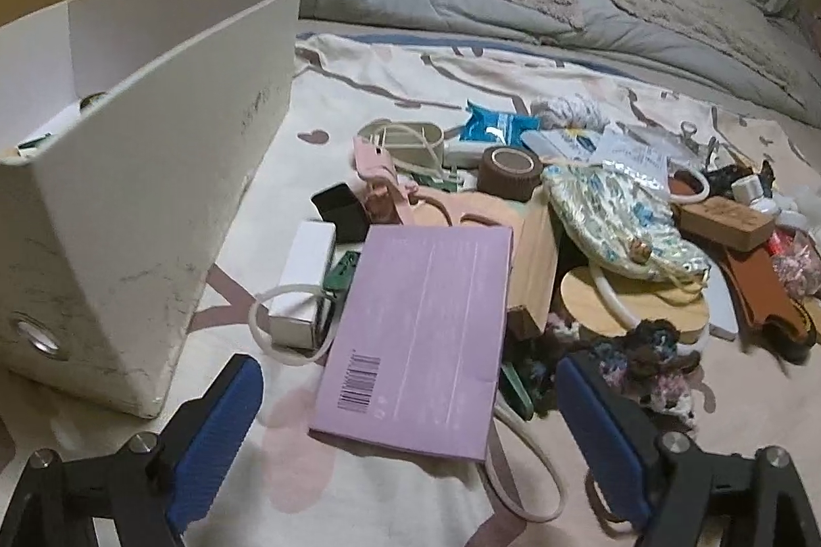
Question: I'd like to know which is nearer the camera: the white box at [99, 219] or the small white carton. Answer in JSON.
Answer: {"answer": "white box"}

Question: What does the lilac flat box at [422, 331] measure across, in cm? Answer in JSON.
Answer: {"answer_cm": 6.3}

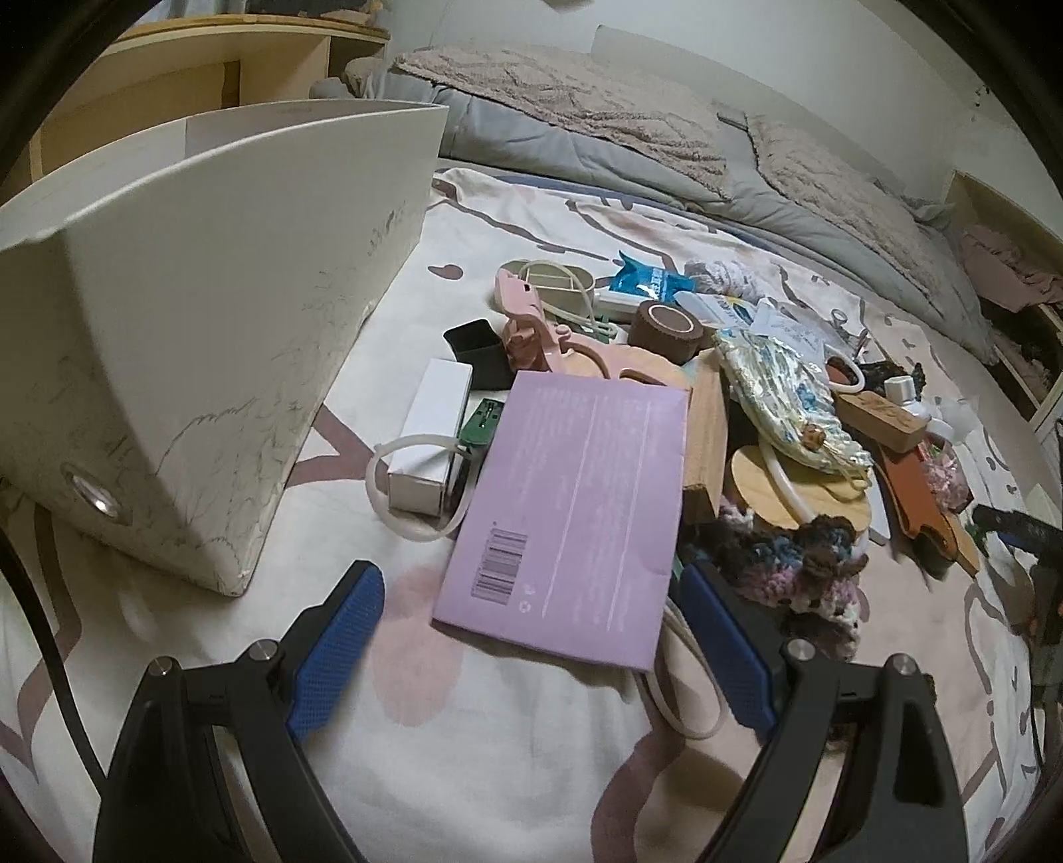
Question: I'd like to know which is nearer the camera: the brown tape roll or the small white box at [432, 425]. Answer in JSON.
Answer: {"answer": "small white box"}

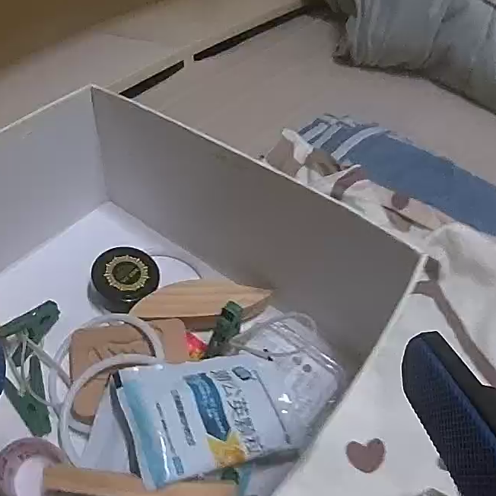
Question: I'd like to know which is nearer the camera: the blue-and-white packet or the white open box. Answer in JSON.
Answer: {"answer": "blue-and-white packet"}

